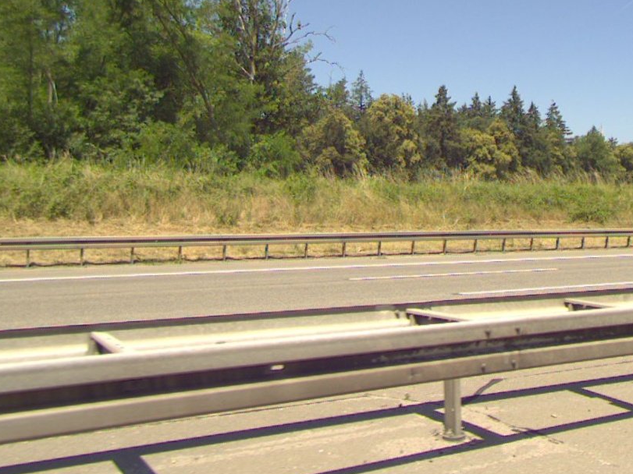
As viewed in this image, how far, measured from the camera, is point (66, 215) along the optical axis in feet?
77.7

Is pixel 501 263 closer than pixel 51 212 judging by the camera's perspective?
Yes

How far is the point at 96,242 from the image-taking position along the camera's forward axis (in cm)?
2110

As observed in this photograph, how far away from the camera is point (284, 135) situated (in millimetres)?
42075

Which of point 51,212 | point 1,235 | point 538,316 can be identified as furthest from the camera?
point 51,212

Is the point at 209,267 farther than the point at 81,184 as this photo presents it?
No

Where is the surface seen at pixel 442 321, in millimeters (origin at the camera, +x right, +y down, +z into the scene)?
(673, 429, 4100)

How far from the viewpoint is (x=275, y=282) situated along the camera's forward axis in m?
14.2

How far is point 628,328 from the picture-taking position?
488 centimetres

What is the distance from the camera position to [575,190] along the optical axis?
34.8 meters

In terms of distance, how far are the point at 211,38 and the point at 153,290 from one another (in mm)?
30334

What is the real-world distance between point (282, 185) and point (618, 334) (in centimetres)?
2387

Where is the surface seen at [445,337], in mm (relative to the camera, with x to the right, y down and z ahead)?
(700, 521, 4164)

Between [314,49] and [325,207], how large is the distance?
65.2ft

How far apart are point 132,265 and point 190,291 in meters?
6.80

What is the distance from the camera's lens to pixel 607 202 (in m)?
34.5

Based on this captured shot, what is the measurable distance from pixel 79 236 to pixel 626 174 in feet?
92.5

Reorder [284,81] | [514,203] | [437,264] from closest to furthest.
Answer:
[437,264], [514,203], [284,81]

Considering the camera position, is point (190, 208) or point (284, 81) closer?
point (190, 208)

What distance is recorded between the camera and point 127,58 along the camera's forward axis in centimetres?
3950

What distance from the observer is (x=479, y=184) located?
33032 mm

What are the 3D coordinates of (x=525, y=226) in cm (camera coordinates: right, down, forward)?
(778, -37, 2818)

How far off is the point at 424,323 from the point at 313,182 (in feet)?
80.9
